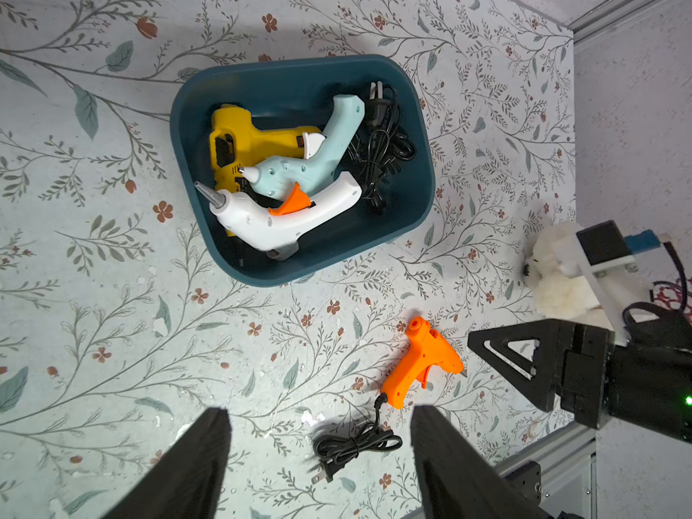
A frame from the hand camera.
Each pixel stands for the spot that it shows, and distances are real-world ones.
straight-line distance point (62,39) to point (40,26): 14 millimeters
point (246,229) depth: 226 millimeters
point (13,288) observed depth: 201 millimeters
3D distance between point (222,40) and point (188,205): 152 millimeters
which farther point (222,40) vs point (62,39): point (222,40)
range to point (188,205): 258 millimeters
